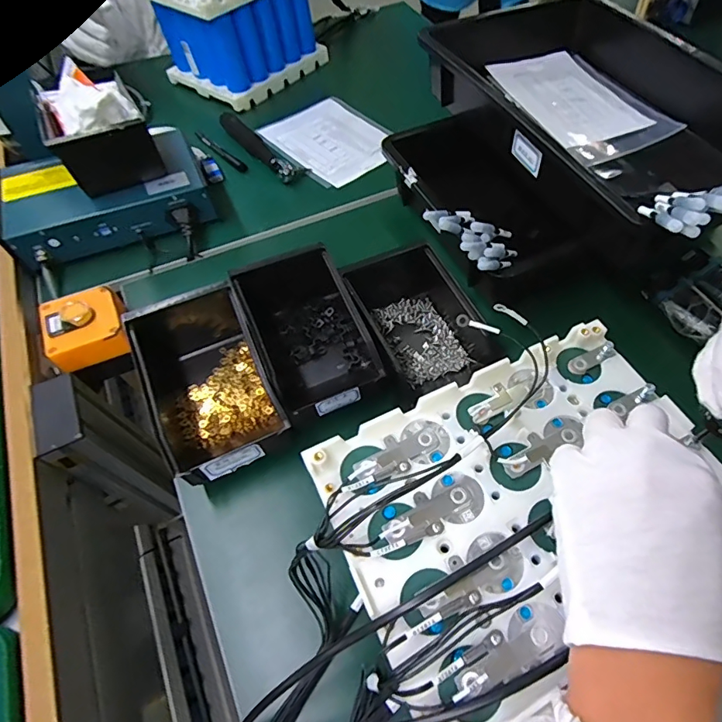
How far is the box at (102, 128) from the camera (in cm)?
57.0
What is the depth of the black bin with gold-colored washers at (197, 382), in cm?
45.5
